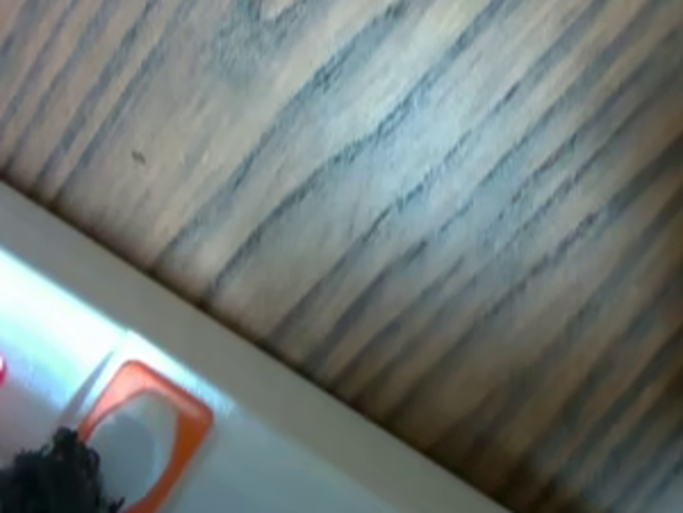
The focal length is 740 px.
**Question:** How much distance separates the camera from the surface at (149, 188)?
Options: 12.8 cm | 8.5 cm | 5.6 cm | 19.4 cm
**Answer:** 12.8 cm

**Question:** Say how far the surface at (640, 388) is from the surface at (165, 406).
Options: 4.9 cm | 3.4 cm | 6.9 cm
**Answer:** 6.9 cm

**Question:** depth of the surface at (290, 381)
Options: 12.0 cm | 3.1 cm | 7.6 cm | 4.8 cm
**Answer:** 12.0 cm

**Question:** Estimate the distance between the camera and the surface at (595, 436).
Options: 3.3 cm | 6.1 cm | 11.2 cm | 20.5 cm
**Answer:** 11.2 cm

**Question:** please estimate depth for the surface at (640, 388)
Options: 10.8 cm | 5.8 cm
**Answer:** 10.8 cm

